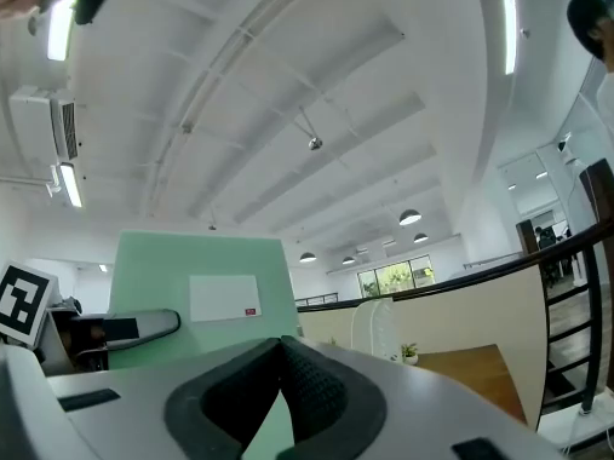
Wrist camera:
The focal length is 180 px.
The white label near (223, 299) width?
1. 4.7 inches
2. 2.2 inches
2. 2.2 inches
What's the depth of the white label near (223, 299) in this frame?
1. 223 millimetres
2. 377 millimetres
1. 223 millimetres
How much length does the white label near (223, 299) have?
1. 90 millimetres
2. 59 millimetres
1. 90 millimetres
